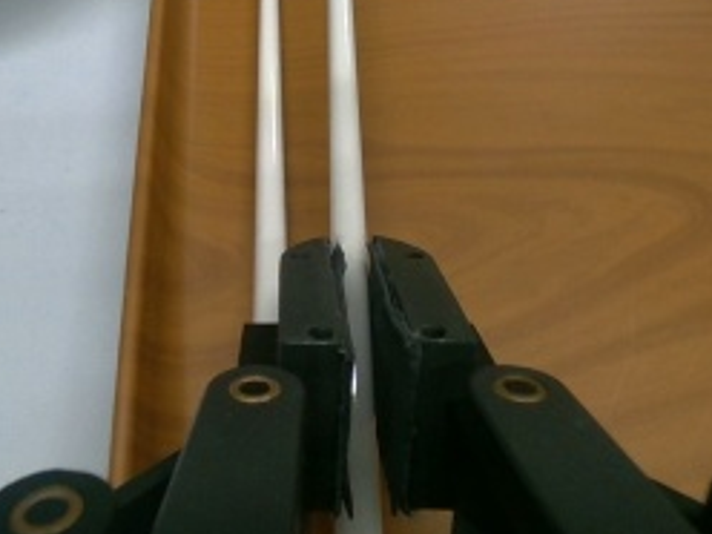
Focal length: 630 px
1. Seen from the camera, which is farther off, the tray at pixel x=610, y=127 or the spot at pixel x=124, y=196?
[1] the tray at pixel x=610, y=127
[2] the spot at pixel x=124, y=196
1
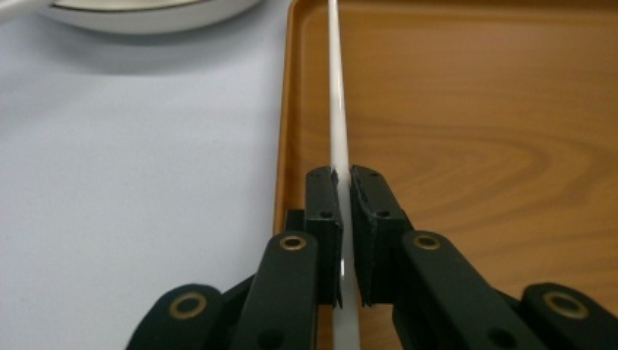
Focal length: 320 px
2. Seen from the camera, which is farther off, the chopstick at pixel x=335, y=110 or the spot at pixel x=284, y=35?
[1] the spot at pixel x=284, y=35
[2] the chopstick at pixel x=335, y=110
1
